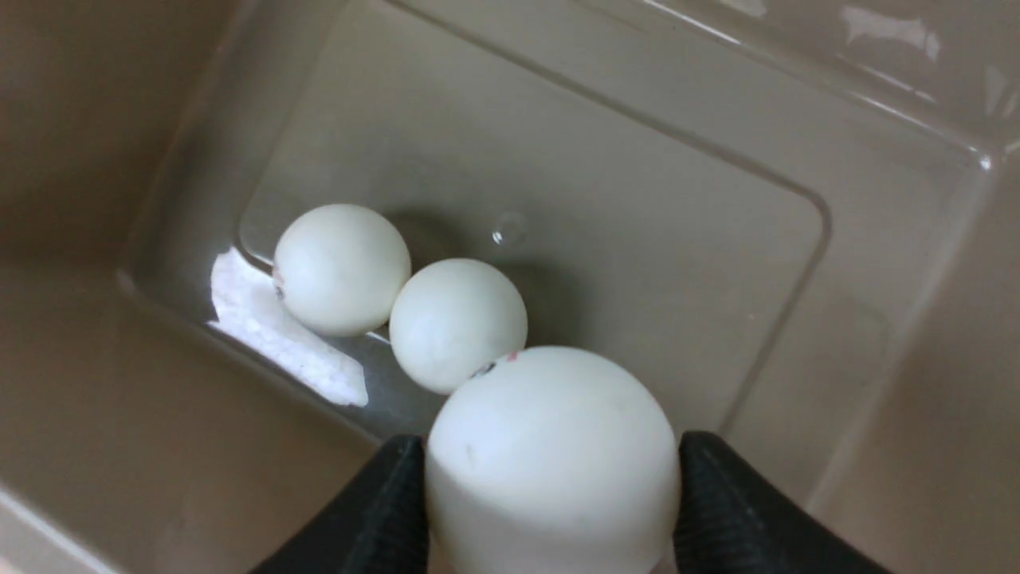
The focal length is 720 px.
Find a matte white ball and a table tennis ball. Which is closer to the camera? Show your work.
Matte white ball: pixel (458, 320), depth ≈ 19.3 cm
Table tennis ball: pixel (554, 465), depth ≈ 9.7 cm
Comparison: 9.7 < 19.3
Answer: table tennis ball
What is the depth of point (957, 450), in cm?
17.2
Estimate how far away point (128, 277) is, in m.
0.26
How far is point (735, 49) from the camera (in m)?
0.22
